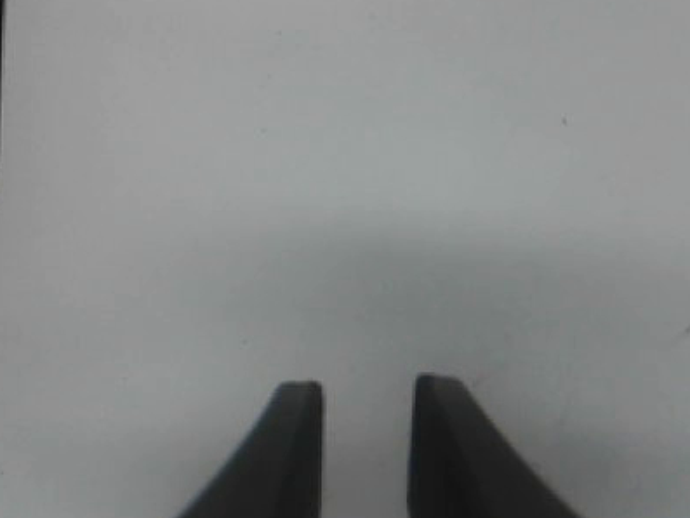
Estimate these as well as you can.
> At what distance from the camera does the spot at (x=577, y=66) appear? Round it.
24 centimeters
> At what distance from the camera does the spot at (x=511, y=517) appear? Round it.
8 centimeters
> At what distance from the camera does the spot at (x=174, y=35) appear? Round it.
23 centimeters
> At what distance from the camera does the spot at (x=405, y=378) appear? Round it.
26 centimeters
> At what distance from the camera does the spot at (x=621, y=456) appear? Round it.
27 centimeters
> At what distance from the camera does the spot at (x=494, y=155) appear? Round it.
24 centimeters
